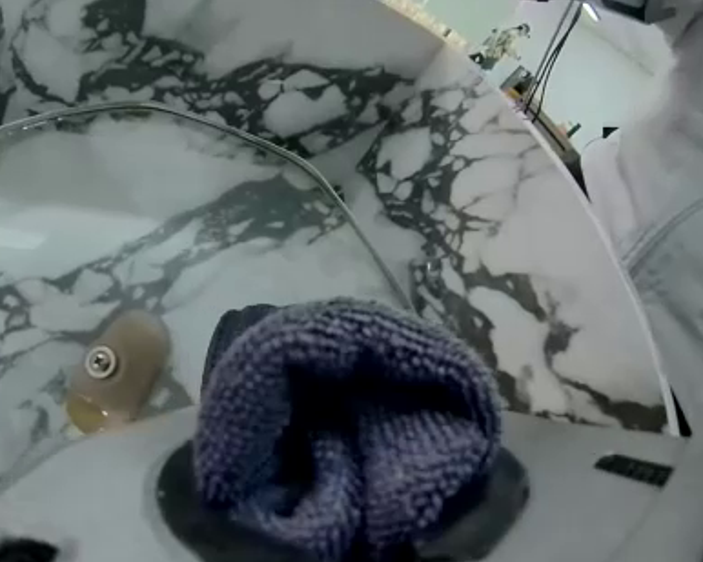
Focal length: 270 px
1. Distance of the spot at pixel (319, 133) from the lens? Measure in cm. A rough figure will do. Answer in JSON.
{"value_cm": 21}
2. what is distance of the spot at pixel (509, 133) to the camera
Measure in cm. A rough figure will do. Answer in JSON.
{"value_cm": 11}
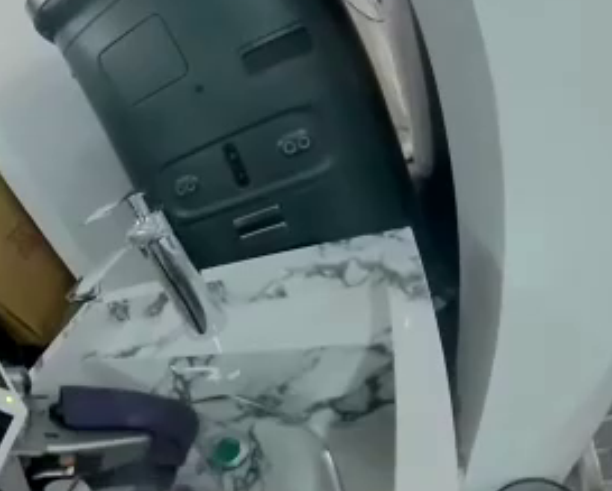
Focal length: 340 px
3. Distance of the spot at pixel (429, 133) from the lens? Measure in cm. A rough figure will do. Answer in JSON.
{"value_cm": 94}
4. what is distance of the spot at pixel (75, 400) to the camera
Measure in cm. A rough figure will do. Answer in JSON.
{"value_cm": 20}
